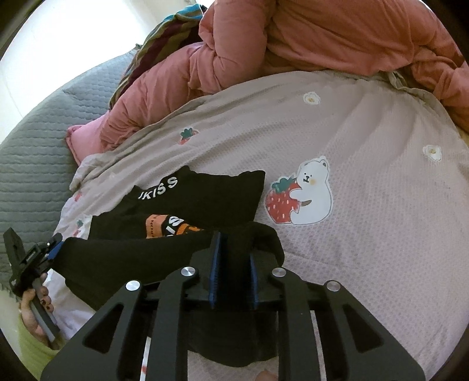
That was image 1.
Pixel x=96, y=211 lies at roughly 0.388 m from the camera.
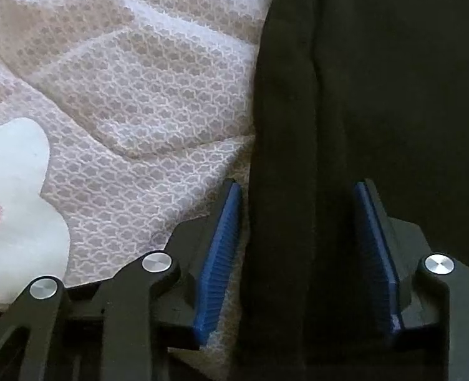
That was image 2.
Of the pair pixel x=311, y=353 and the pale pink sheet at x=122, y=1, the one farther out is the pale pink sheet at x=122, y=1.
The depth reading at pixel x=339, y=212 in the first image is 0.157 m.
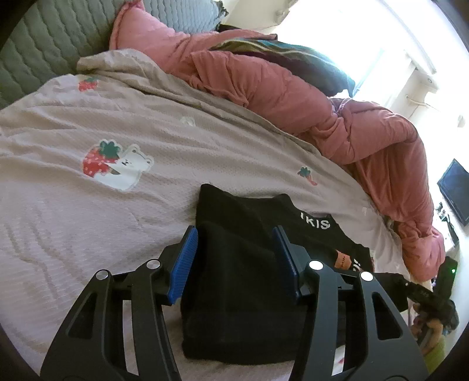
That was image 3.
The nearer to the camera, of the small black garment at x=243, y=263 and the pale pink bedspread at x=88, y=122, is the small black garment.
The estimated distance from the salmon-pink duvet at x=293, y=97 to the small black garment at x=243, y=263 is 0.459 m.
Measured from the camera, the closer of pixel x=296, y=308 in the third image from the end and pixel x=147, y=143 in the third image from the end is pixel x=296, y=308 in the third image from the end.
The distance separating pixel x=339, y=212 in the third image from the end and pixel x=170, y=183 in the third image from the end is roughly 0.255 m.
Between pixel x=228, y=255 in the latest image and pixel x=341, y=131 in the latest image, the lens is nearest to pixel x=228, y=255 in the latest image.
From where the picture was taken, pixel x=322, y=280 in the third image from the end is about 0.127 m away.
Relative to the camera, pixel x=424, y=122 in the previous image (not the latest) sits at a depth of 0.124 m.
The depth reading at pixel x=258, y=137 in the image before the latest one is 0.122 m.
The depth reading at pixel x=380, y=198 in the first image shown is 0.140 m.
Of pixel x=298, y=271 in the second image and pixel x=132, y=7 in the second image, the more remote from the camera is pixel x=132, y=7 in the second image.
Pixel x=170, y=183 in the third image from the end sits 0.292 m from the camera.
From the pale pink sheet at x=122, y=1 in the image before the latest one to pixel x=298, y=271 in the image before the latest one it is 0.117 m.
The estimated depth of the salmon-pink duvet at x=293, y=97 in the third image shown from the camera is 0.442 m.
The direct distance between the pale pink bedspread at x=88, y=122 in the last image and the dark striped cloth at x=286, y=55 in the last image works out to 0.564 m.
